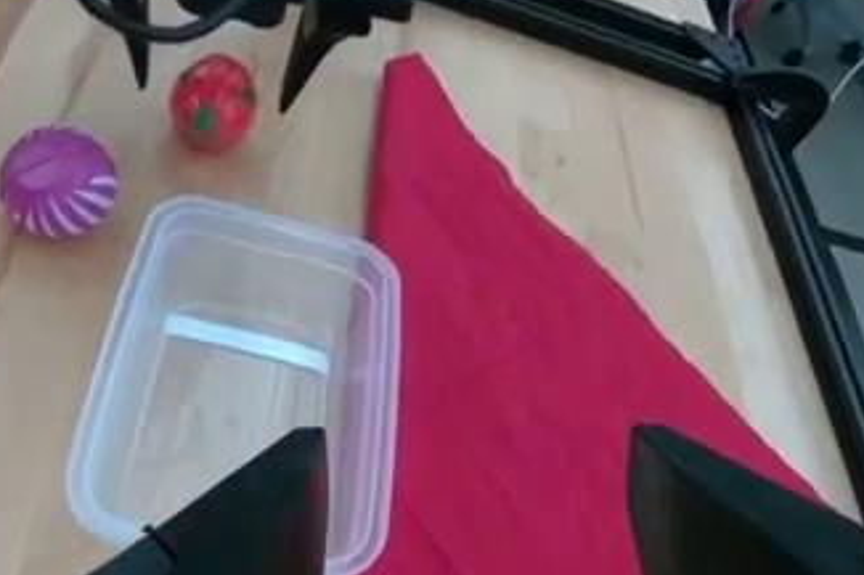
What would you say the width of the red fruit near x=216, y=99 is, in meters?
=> 0.046 m.
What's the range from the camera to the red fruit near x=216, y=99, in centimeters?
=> 46.4 cm.
